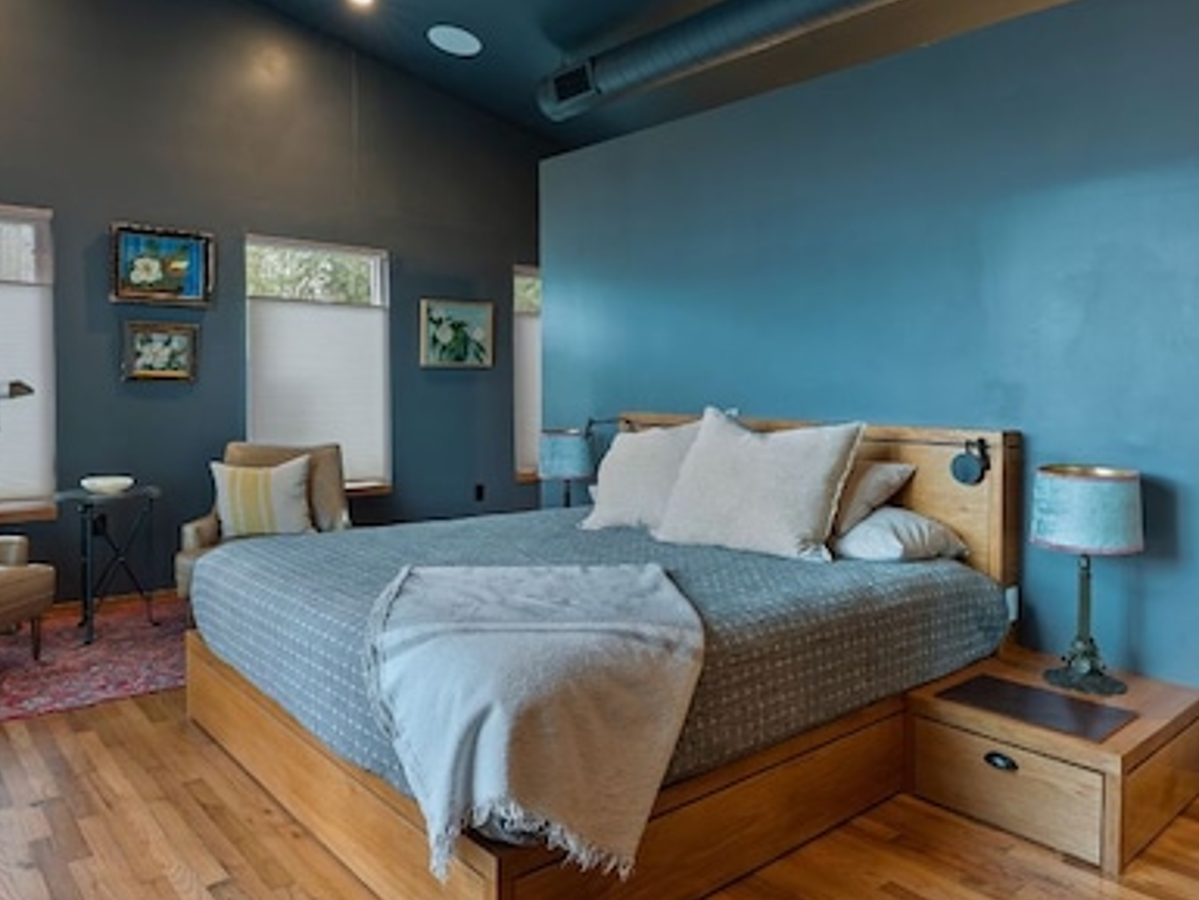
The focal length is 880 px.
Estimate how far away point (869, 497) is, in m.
3.27
